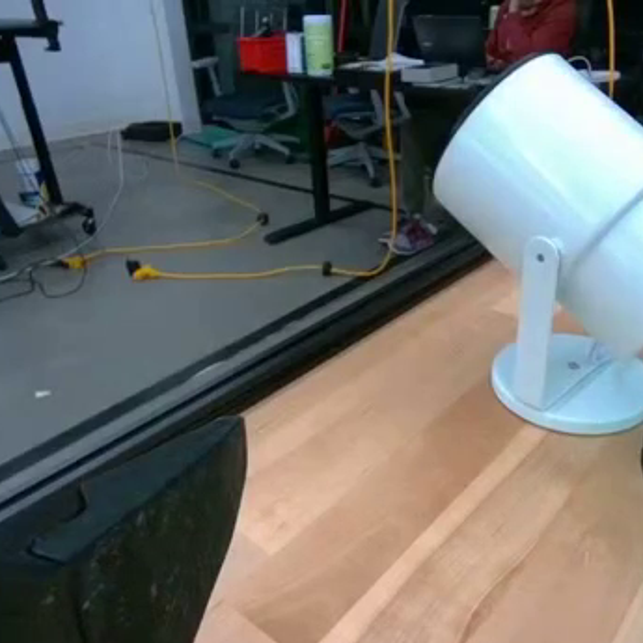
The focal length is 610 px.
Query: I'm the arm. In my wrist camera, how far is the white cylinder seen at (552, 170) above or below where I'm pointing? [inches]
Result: 1.3 inches up
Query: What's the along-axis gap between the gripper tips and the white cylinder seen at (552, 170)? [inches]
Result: 8.5 inches
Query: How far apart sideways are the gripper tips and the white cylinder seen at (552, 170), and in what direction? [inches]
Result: 2.7 inches right
